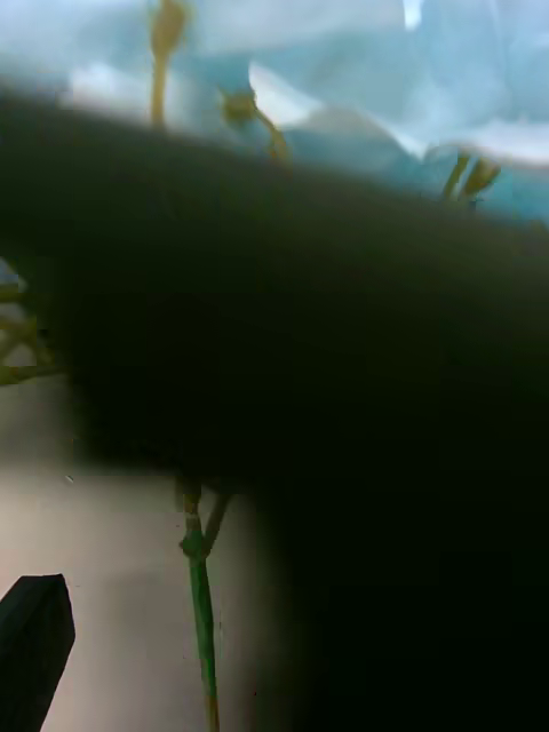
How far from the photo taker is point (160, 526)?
0.135 m

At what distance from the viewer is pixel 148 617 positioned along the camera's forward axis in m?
0.134

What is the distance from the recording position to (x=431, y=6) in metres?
0.144

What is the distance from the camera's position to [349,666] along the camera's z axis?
0.136 metres

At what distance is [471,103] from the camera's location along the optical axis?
0.145 meters

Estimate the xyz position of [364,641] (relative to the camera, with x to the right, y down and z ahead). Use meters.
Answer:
(0.028, 0.084, 0.136)

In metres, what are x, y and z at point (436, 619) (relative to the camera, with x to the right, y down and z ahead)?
(0.050, 0.078, 0.136)

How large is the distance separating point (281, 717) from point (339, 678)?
21 mm

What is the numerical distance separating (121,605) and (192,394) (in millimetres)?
67

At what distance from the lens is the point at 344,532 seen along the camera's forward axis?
0.438 feet

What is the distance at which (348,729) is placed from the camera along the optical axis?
0.135 m

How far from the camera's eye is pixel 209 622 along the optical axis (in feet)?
0.441

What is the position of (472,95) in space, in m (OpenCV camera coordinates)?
(0.066, -0.089, 0.145)

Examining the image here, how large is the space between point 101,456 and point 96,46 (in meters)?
0.128

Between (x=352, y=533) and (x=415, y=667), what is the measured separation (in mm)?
47

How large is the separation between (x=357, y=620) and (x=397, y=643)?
14 millimetres

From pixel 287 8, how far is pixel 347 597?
18.8 cm

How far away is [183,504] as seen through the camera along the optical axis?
136mm
